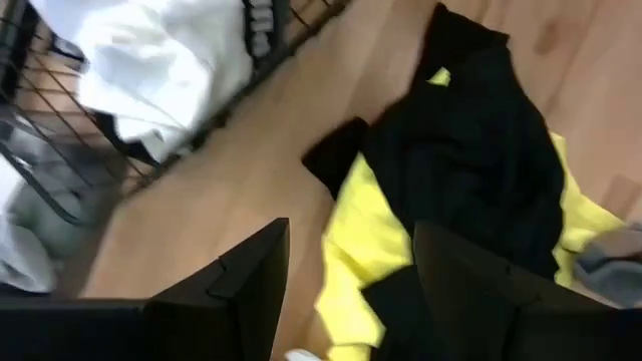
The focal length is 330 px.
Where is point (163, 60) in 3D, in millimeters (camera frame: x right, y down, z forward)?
(-107, -82, 214)

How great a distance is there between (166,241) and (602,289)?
0.437m

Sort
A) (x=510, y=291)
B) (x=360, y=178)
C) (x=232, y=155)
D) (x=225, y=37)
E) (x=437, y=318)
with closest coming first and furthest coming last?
(x=510, y=291) → (x=437, y=318) → (x=225, y=37) → (x=360, y=178) → (x=232, y=155)

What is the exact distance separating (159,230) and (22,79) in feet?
0.666

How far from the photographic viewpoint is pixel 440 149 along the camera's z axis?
26.0 cm

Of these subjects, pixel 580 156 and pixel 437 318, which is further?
pixel 580 156

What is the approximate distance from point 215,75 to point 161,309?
0.207 m

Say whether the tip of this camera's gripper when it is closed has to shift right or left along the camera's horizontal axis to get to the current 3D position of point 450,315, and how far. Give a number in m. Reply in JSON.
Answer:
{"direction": "right", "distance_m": 0.022}

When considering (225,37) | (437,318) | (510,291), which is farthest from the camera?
(225,37)

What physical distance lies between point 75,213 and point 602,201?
50.3cm

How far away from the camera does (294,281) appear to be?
0.340 m

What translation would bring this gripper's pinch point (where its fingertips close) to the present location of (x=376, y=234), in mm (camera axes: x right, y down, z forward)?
(34, 23, 160)

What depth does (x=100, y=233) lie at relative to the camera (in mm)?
341

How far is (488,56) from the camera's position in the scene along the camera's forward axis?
0.270 m

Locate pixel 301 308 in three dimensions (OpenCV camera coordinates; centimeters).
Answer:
(-2.3, 13.2, 34.2)

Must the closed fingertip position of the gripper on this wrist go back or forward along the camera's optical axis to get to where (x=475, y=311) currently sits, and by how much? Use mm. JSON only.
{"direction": "back", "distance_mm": 39}

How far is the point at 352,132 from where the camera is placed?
31.7 centimetres

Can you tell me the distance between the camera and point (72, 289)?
34.0cm

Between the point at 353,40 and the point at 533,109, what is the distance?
0.173 m

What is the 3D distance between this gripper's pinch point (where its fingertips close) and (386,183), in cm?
15.4

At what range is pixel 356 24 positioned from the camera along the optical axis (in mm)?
316

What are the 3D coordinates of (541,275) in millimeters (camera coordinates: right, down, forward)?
(187, 79, 277)

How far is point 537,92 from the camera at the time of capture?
1.035 feet

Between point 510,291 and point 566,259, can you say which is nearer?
point 510,291

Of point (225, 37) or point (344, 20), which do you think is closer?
point (225, 37)

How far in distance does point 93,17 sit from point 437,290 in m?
0.268

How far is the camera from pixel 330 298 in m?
0.280
